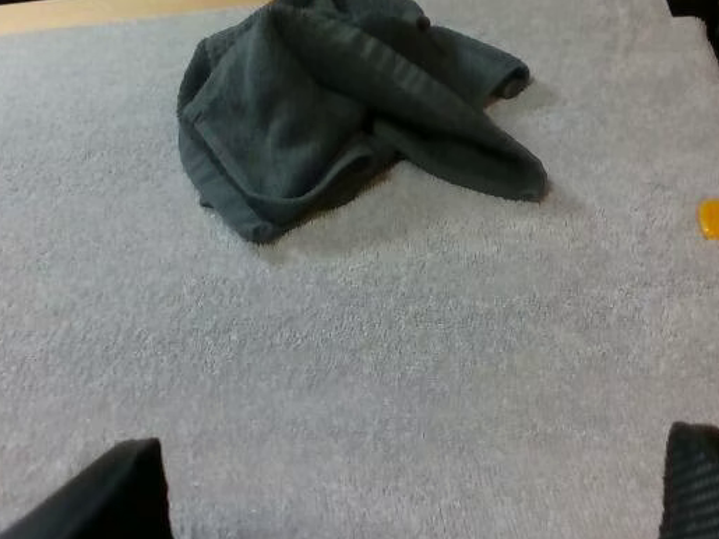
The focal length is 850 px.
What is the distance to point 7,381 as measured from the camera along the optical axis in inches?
17.39

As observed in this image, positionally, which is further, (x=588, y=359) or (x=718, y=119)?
(x=718, y=119)

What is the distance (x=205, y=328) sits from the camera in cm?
44.8

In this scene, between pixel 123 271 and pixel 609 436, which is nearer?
pixel 609 436

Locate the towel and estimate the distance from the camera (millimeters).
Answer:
[332, 97], 517 millimeters

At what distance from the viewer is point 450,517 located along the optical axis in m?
0.351

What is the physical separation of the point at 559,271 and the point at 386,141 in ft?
0.463

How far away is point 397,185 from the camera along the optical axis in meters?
0.510

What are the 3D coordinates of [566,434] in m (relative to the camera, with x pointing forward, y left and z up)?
(0.371, -0.091, -0.073)

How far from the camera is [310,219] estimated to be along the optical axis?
19.61 inches

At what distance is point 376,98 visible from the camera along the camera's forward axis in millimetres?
508

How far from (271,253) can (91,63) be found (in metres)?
0.278

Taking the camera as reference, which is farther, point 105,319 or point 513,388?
point 105,319

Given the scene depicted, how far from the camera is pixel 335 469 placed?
0.375m

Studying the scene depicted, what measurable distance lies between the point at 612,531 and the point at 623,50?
0.356m

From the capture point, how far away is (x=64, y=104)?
2.051ft

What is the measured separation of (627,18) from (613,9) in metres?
0.016

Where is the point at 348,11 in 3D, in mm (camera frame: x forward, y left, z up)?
(579, 7, 173)
